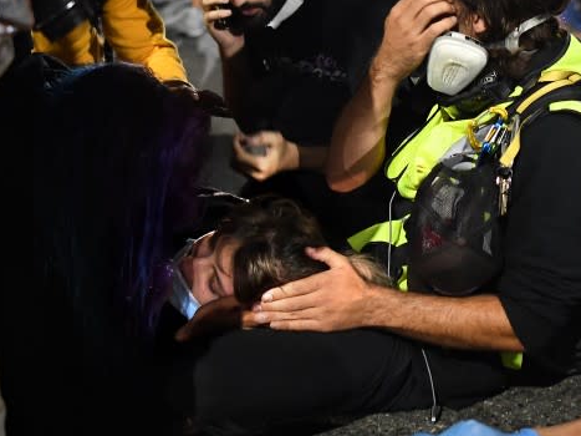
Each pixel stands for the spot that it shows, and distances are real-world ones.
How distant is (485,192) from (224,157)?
1.71m

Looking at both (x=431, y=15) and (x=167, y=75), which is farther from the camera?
(x=167, y=75)

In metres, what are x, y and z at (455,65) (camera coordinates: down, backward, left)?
(-0.32, -2.14, -0.35)

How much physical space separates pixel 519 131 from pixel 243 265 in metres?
0.63

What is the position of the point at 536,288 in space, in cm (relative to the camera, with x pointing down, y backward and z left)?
(14, -197, -48)

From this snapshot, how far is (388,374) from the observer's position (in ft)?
7.06

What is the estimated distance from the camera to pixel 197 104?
230 cm

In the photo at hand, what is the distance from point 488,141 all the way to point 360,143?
44 cm

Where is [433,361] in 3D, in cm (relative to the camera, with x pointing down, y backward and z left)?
(31, -218, -31)

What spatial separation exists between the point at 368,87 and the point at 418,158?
223mm

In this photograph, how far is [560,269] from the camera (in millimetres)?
1937

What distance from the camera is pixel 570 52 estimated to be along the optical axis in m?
2.09

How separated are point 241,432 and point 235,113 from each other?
1047mm

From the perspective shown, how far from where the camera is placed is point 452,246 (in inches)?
79.3

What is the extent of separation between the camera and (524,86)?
2.09 metres

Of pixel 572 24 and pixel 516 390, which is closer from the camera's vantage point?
pixel 516 390

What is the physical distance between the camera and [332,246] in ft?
8.25

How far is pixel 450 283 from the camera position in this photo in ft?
6.76

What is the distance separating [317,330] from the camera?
2.10 metres

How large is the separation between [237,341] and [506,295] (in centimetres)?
55

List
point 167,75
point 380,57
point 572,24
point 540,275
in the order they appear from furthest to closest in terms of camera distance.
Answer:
1. point 572,24
2. point 167,75
3. point 380,57
4. point 540,275

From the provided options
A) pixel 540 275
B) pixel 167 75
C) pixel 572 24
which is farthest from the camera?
pixel 572 24
